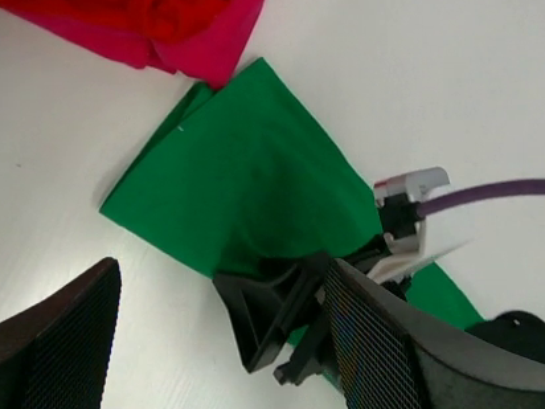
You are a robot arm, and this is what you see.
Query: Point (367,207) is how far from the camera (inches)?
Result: 18.3 inches
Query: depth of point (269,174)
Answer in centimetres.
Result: 42.7 centimetres
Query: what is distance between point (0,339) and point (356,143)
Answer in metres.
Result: 0.410 metres
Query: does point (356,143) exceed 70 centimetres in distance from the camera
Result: no
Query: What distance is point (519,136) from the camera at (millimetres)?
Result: 554 millimetres
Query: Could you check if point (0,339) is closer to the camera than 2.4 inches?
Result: no
